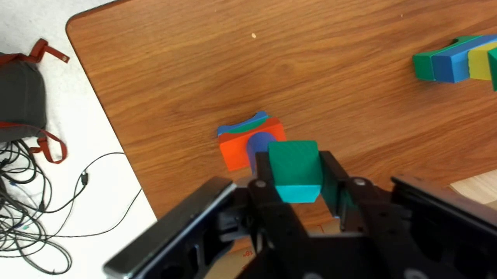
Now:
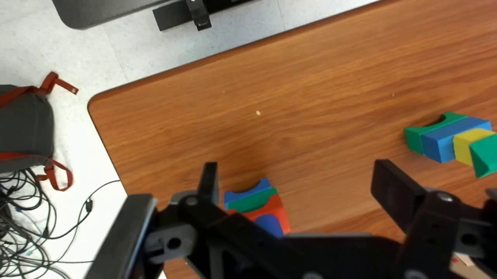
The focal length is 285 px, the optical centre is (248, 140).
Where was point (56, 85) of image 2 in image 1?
[46, 53]
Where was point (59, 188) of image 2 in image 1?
[54, 160]
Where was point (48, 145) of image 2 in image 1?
[40, 115]
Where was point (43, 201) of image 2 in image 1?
[38, 174]
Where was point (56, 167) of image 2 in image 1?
[49, 139]
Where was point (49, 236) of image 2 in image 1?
[45, 210]
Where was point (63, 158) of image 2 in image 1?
[56, 130]
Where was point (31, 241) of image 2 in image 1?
[27, 216]
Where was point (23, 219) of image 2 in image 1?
[18, 193]
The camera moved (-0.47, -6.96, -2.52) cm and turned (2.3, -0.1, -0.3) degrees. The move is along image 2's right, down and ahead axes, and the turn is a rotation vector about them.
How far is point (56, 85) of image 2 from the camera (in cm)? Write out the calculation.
Same point in image 1: (46, 53)
Lens distortion: small
With the camera's turn undone = (46, 53) rotated by (-2.3, 0.1, 0.3) degrees = (49, 64)
Disparity in y = 64 - 85 = -21 px
Pixels from centre = 64 - 140 = -76 px
Depth = (focal length × move down - pixels from centre × move ahead) / disparity = (285 × (-6.96) - (-76) × (-2.52)) / (-21) = (-1983.6 - 191.52) / (-21) = -2175.12 / (-21) = 103.6 cm
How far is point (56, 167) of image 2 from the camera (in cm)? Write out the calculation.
Same point in image 1: (49, 139)
Lens distortion: small
With the camera's turn undone = (49, 139) rotated by (-2.3, 0.1, 0.3) degrees = (50, 149)
Disparity in y = 149 - 167 = -18 px
Pixels from centre = 149 - 140 = 9 px
Depth = (focal length × move down - pixels from centre × move ahead) / disparity = (285 × (-6.96) - 9 × (-2.52)) / (-18) = (-1983.6 - (-22.68)) / (-18) = -1960.92 / (-18) = 108.9 cm
